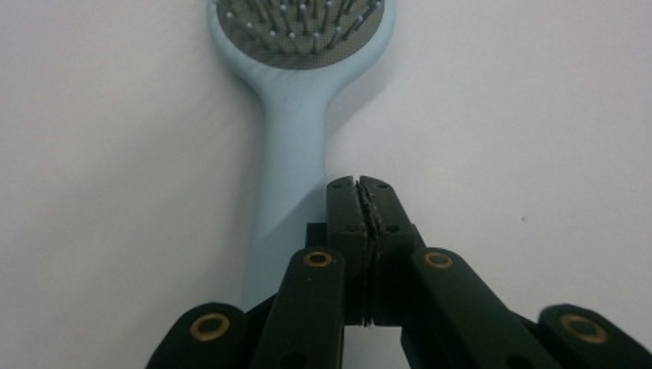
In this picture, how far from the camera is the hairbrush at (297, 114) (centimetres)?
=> approx. 10.0 cm
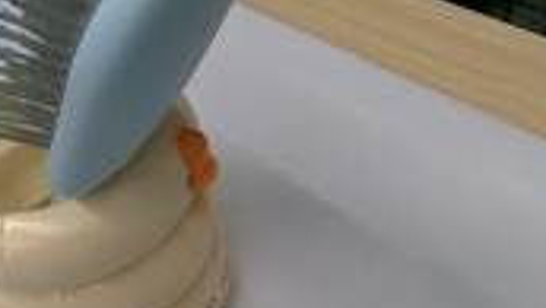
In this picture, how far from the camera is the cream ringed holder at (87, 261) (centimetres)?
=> approx. 21.5 cm
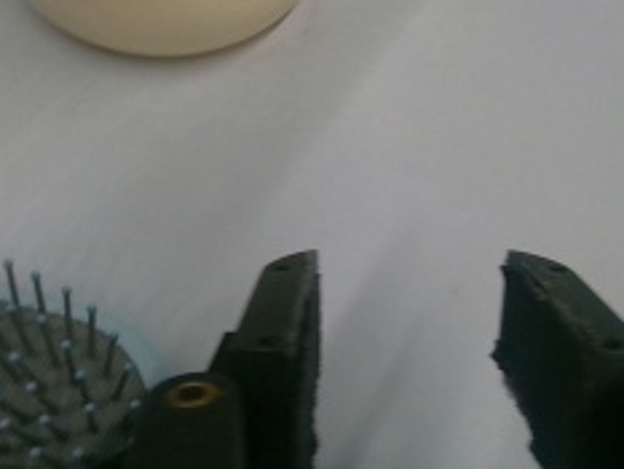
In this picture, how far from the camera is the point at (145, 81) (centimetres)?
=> approx. 19.4 cm
